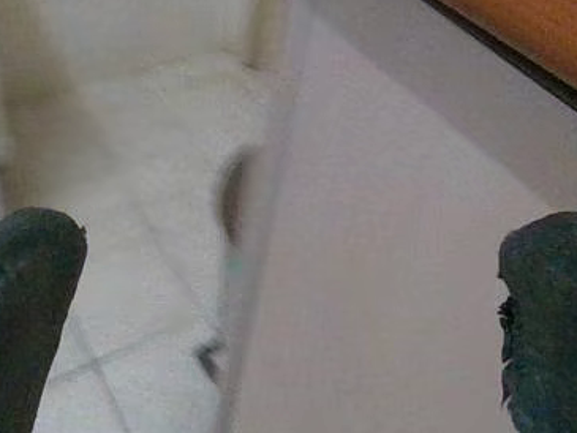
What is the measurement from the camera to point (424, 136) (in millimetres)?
283

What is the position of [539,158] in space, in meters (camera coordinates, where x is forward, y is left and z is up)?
(0.235, -0.090, 0.021)

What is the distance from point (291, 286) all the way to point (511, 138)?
24.2cm

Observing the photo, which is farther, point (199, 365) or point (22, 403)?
point (199, 365)

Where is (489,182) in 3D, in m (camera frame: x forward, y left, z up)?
(0.260, -0.079, 0.014)

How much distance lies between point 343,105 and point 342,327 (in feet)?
0.51

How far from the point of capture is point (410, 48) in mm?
270

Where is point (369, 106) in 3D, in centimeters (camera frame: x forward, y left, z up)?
(31.0, -3.9, 5.3)

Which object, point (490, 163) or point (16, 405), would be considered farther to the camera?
point (490, 163)

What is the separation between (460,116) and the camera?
0.26 metres

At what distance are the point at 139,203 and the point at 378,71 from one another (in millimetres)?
864

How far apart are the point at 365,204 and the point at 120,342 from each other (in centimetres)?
68.3

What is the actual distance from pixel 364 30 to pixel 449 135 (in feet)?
0.21

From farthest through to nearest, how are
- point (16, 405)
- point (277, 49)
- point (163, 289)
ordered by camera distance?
1. point (163, 289)
2. point (277, 49)
3. point (16, 405)

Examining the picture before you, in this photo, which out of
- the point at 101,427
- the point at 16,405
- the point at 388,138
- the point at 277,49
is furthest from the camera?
the point at 101,427

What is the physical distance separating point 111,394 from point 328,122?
26.41 inches

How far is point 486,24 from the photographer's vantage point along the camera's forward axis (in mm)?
225

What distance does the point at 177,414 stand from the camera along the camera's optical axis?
884 mm

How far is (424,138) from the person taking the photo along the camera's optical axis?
283mm

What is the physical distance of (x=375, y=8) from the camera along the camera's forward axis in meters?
0.28

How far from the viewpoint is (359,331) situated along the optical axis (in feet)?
1.30

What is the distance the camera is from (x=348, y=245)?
373 mm

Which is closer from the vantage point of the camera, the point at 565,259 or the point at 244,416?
the point at 565,259
